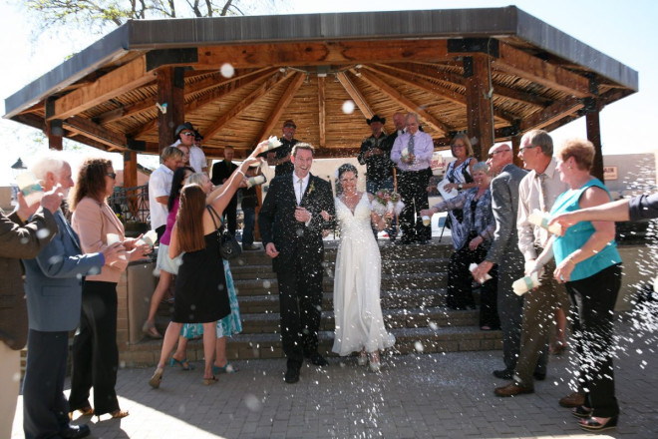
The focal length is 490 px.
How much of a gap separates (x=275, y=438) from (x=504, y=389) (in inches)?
75.7

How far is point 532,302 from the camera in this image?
3.93m

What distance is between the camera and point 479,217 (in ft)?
17.8

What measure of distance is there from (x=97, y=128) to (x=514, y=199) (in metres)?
9.25

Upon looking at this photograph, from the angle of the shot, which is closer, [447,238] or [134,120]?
[447,238]

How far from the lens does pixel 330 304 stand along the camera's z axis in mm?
6289

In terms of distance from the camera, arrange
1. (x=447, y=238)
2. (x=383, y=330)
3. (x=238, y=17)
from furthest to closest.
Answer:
(x=447, y=238), (x=238, y=17), (x=383, y=330)

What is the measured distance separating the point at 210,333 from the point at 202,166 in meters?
3.60

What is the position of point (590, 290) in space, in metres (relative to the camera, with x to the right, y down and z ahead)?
(1.80, 0.49, 3.39)

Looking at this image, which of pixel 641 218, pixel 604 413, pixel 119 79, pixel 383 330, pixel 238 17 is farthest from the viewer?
pixel 119 79

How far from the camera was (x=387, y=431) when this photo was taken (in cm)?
344

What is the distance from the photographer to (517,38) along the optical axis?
22.1ft

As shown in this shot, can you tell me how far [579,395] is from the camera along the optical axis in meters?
3.74

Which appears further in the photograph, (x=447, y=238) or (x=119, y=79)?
(x=447, y=238)

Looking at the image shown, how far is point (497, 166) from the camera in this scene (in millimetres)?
4715

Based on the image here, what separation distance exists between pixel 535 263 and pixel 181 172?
3501 millimetres

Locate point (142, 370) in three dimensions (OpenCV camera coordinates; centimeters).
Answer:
(-199, 161, 522)

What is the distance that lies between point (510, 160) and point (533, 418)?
92.2 inches

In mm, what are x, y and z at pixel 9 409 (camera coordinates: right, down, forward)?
(-1839, 1093, 2828)

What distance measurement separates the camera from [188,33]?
6176 mm

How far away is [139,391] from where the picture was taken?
452 cm

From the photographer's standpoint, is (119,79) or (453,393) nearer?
(453,393)

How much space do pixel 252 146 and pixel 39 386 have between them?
1130cm
